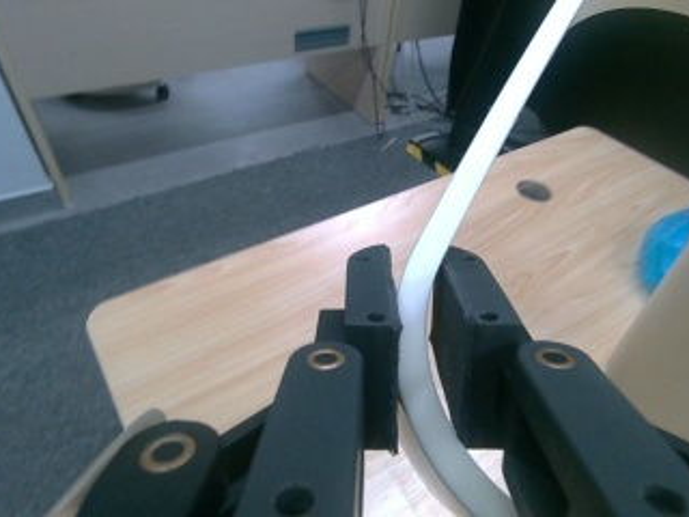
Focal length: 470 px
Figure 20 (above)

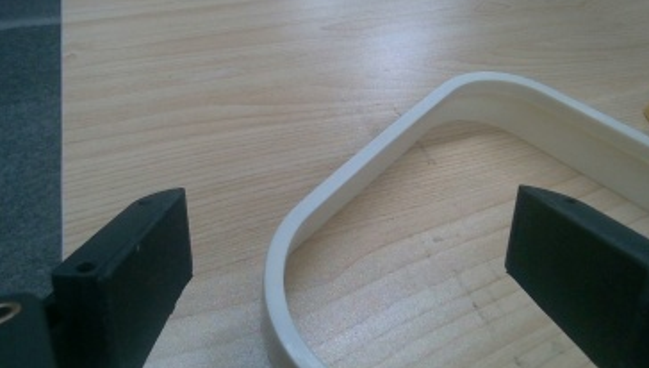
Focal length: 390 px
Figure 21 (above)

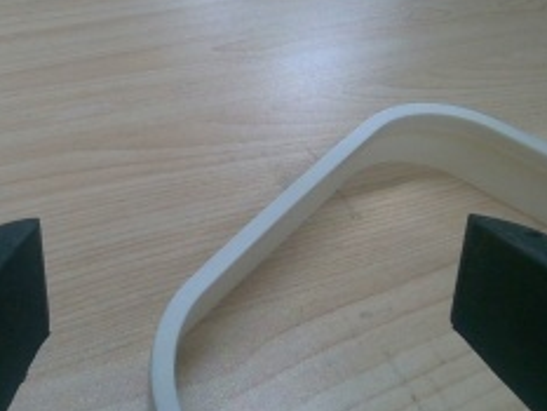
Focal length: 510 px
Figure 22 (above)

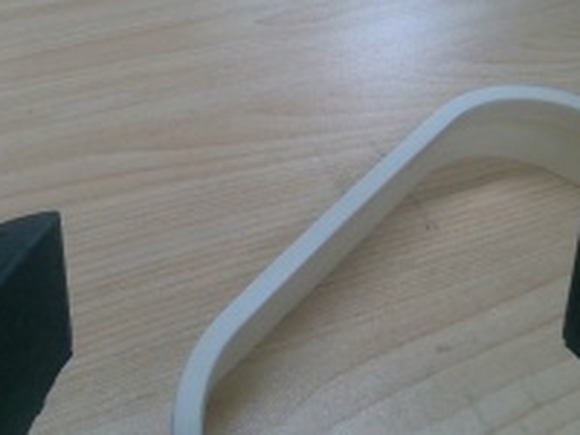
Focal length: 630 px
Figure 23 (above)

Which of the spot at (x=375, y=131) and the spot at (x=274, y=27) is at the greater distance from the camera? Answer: the spot at (x=274, y=27)
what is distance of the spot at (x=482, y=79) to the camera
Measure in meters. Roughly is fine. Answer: 0.3 m
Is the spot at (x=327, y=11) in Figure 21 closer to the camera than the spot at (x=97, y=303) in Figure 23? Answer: no
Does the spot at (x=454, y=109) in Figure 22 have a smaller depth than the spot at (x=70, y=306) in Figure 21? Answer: no
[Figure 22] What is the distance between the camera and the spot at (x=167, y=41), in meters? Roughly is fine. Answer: 0.3 m
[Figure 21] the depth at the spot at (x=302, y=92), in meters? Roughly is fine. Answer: 0.2 m
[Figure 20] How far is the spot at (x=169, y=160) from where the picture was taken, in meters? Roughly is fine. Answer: 1.6 m
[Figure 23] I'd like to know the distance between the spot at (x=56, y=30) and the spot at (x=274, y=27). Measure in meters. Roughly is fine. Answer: 0.1 m
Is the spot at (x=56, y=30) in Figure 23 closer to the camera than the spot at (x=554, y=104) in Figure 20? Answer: yes
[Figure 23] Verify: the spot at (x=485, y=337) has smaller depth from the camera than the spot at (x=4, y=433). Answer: no
